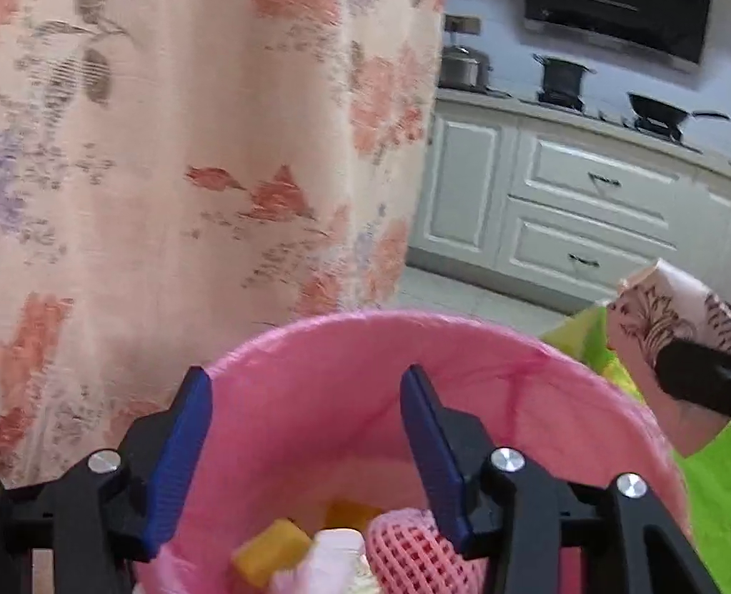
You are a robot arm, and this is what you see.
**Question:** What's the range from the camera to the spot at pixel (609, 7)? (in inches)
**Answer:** 56.3 inches

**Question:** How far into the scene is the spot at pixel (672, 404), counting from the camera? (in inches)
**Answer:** 4.8 inches

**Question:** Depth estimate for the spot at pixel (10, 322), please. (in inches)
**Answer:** 5.6 inches

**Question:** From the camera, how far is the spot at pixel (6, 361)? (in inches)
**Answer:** 5.6 inches

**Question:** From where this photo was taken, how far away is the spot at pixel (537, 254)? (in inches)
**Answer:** 66.3 inches

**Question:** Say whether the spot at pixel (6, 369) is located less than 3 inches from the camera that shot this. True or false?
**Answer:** false

